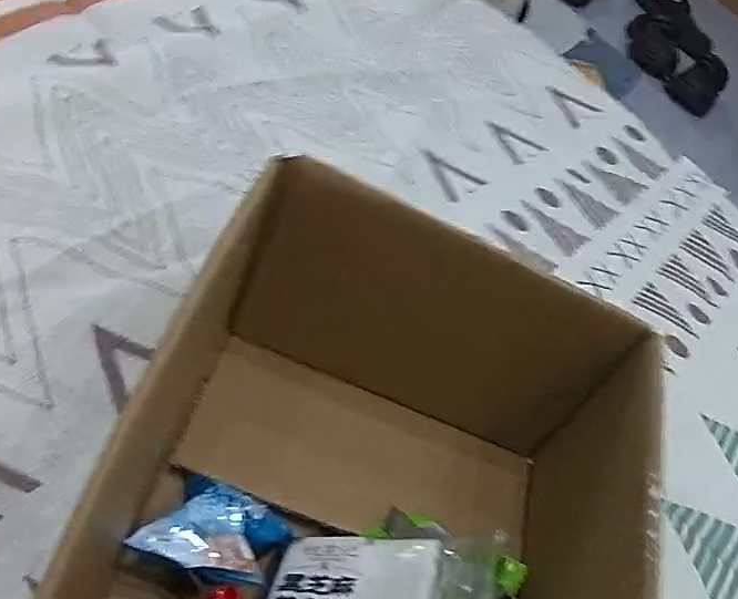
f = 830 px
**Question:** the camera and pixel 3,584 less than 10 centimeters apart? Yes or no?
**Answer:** no

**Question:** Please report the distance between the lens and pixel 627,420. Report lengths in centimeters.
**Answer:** about 27 centimeters

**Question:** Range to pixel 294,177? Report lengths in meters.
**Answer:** about 0.28 meters

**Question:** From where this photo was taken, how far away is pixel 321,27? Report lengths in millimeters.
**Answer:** about 541 millimeters

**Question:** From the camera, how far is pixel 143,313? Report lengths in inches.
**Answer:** about 13 inches

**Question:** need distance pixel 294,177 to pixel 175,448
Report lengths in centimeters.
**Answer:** about 10 centimeters

